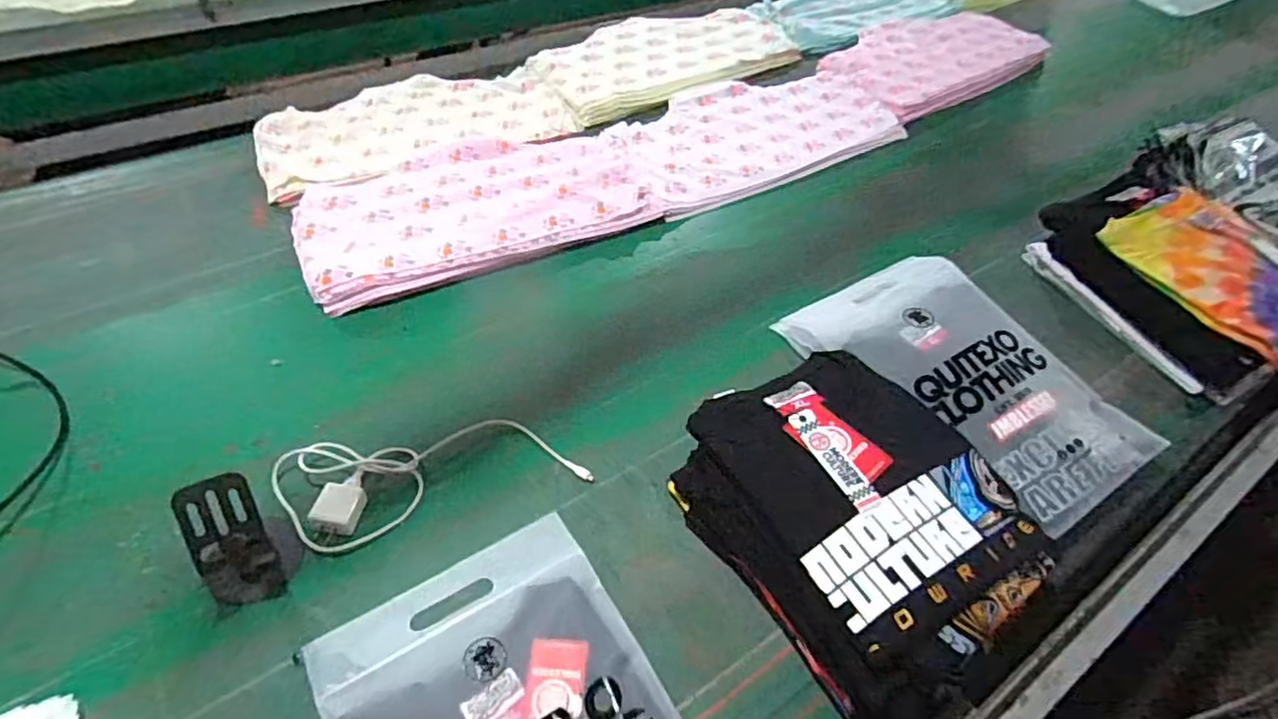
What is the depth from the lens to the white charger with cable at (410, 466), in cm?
65.6
